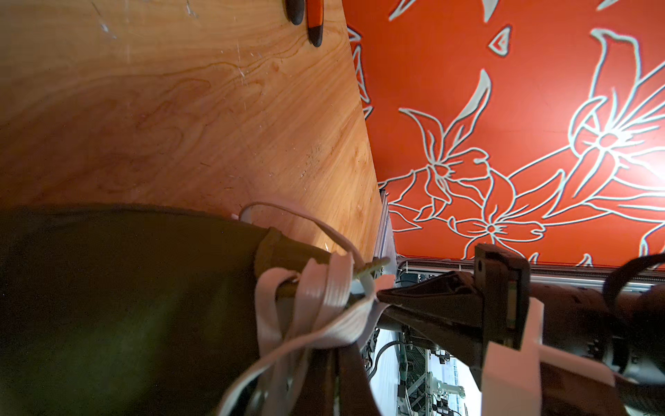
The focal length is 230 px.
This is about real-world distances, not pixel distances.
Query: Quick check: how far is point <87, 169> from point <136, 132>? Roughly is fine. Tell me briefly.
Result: Around 25 mm, point to point.
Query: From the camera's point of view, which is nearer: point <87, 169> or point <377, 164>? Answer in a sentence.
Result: It looks like point <87, 169> is nearer.
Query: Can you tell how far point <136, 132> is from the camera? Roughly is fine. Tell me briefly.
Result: 109 mm, roughly.
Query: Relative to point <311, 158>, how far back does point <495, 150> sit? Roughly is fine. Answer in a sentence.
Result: Depth difference is 263 mm.
